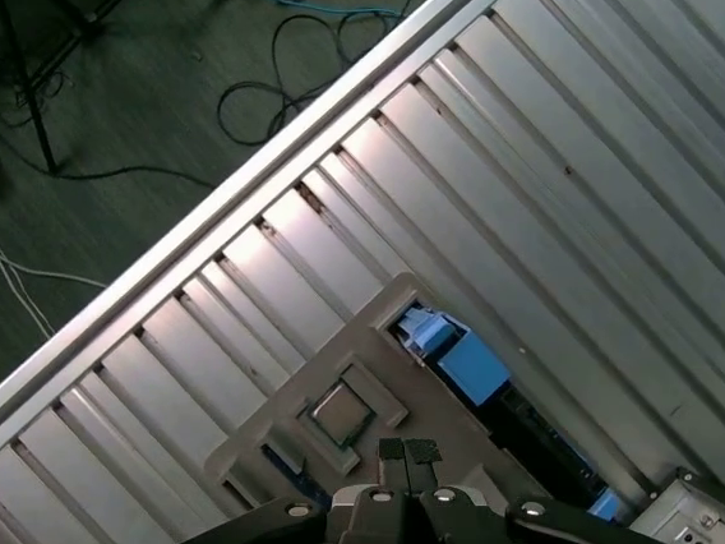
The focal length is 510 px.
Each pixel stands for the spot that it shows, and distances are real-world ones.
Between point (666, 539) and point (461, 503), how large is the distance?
336 millimetres

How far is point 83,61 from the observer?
47.63 inches

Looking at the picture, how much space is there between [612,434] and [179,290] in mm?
343

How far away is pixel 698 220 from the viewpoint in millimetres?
384

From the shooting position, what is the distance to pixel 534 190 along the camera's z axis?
0.384m

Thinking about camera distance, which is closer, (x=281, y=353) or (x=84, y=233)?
(x=281, y=353)

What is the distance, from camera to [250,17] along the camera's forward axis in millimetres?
1224

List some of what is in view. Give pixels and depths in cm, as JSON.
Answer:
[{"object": "processor chip", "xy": [338, 416], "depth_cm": 35.8}]

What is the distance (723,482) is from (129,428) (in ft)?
1.469

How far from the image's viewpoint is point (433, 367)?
22.1 centimetres

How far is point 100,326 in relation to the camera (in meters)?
0.377

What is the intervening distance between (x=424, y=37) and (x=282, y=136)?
134mm

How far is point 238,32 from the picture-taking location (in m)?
1.223

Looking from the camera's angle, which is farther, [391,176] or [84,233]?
[84,233]

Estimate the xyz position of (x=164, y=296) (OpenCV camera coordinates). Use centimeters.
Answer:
(-14.6, 1.8, 37.6)

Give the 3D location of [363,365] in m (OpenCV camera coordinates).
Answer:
(0.001, 0.066, 0.357)

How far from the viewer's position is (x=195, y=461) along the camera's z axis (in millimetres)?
373
